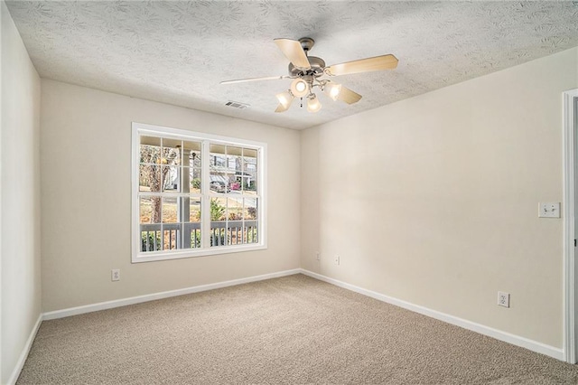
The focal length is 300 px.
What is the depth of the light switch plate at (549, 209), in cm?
252.7
